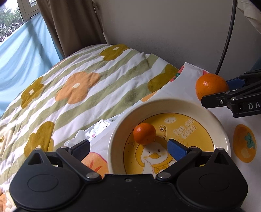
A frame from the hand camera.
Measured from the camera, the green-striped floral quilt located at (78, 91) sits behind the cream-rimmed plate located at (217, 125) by 450 mm.
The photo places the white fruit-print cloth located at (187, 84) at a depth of 284 mm.
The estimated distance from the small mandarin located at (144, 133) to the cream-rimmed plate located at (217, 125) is 135 mm.
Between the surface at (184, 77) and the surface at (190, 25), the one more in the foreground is the surface at (184, 77).
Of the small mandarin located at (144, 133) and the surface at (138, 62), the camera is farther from the surface at (138, 62).
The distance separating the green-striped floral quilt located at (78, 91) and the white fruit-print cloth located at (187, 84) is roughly 551 mm.
